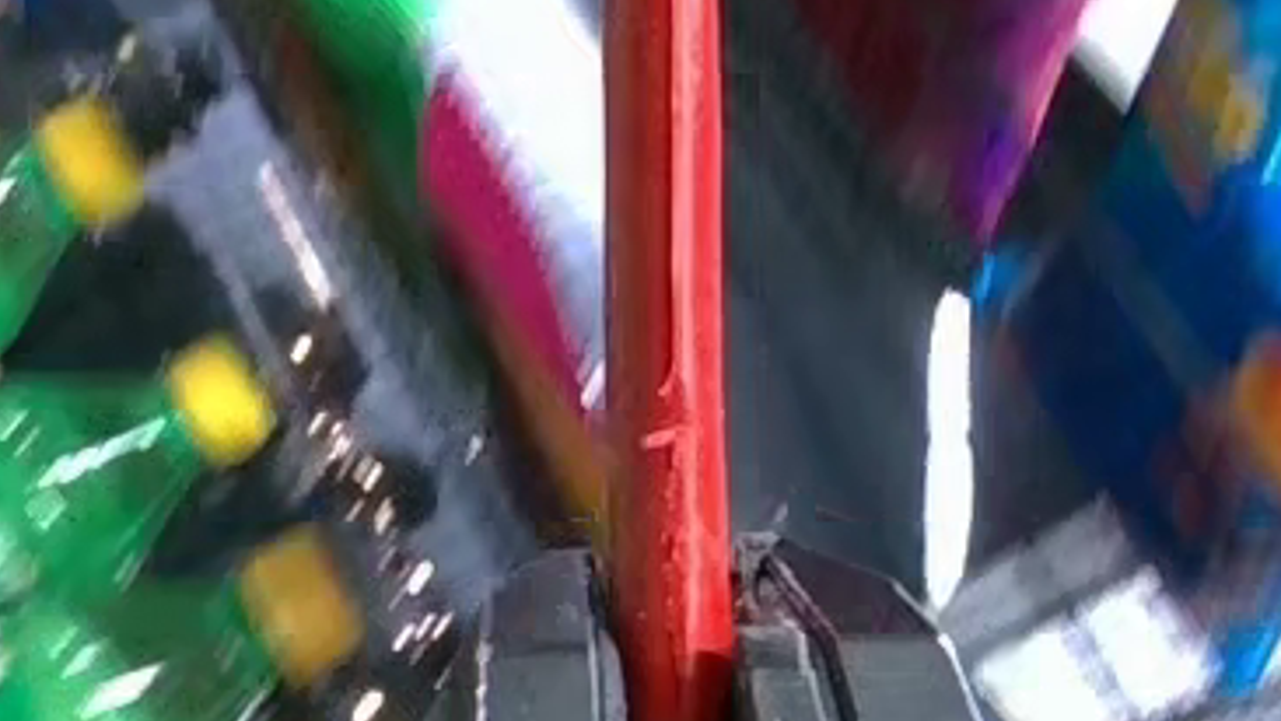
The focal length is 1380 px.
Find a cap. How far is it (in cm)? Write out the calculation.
Position in the image: (299, 603)
Edge pixels: (256, 630), (344, 586)
Span in the image = √((344 - 256)² + (630 - 586)²) = 98 px
True span ≈ 2.2 cm
Distance from the camera = focal length · true span / span in the image = 1380 · 2.2 / 98 = 31.0 cm
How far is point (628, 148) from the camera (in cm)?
8.3
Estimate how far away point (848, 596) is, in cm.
8.3
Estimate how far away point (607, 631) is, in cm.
8.1
